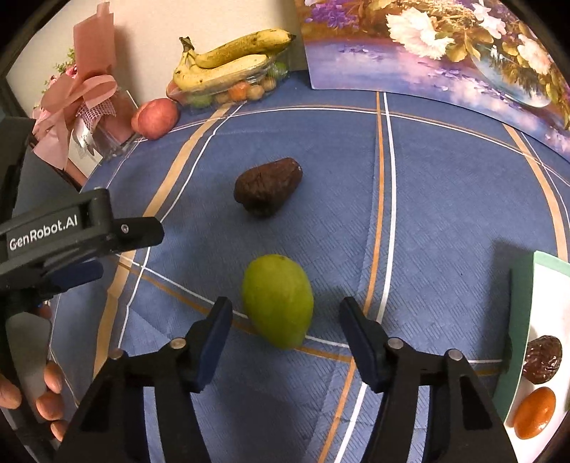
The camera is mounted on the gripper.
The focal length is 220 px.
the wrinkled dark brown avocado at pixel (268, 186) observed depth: 143 millimetres
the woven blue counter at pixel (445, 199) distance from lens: 127 millimetres
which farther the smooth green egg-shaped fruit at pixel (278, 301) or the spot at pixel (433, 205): The spot at pixel (433, 205)
